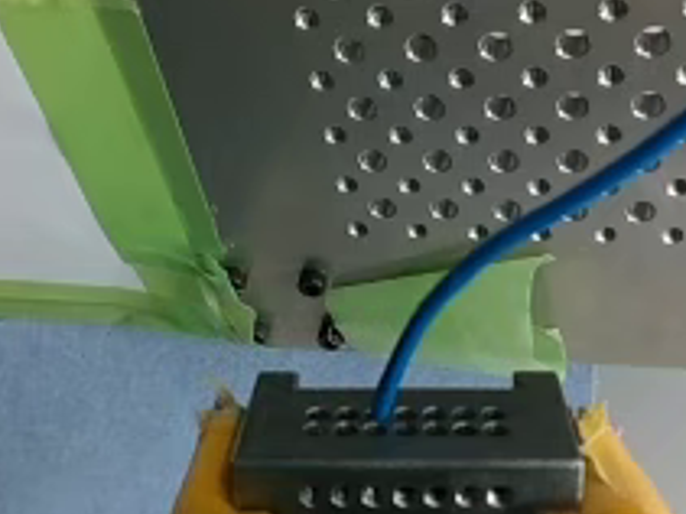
Next: the surface at x=417, y=24 or the surface at x=89, y=408, which is closer to the camera? surface at x=417, y=24
I'd like the distance from the camera to the surface at x=173, y=144. Use m. 0.321
Is the surface at x=599, y=131 or the surface at x=476, y=359 the nearer one? surface at x=599, y=131
